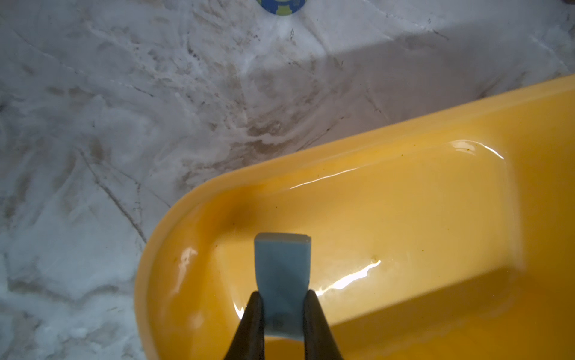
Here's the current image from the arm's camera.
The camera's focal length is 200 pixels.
- will need to grip the blue eraser @ 282,251, how wide is it
A. 2 cm
B. 5 cm
- A
- How long is the blue eraser @ 282,251 at its longest point?
A. 2 cm
B. 4 cm
- B
- Depth estimate for the blue eraser @ 282,251, please.
A. 8 cm
B. 4 cm
- A
